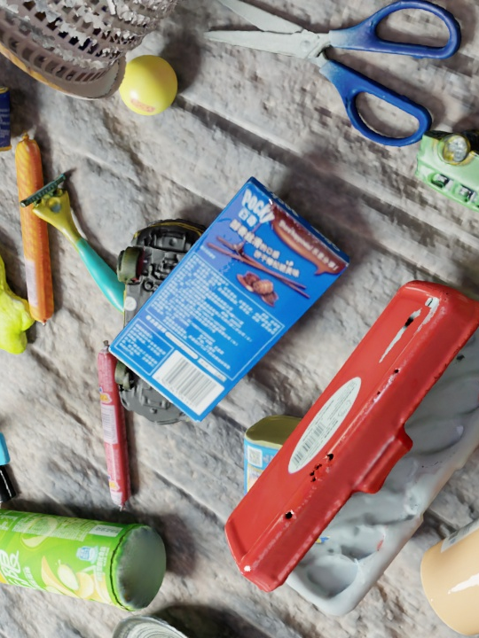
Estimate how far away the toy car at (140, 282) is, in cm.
60.3
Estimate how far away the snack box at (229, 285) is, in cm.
55.1
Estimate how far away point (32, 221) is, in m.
0.662
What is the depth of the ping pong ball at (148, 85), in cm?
55.9
